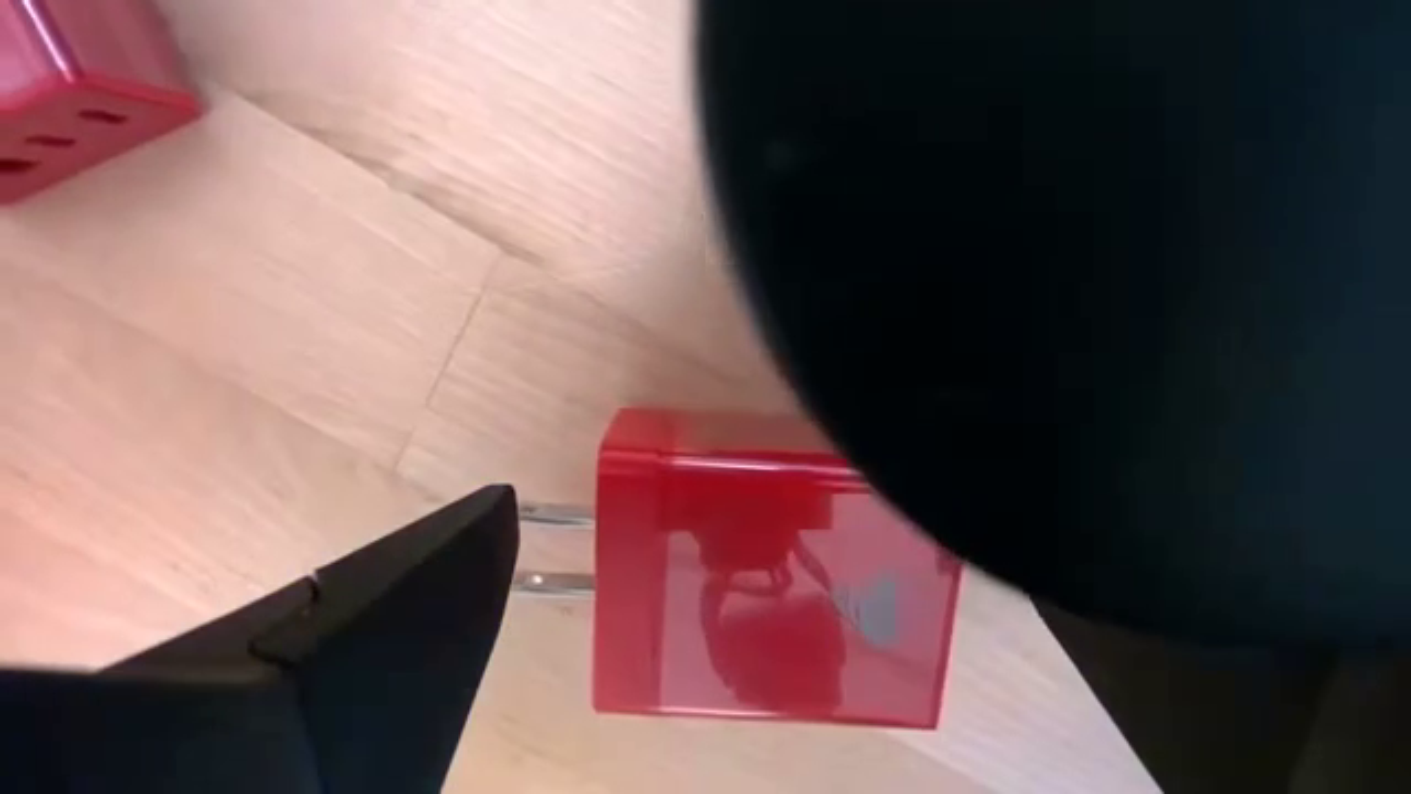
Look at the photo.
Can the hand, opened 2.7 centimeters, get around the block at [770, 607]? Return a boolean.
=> False
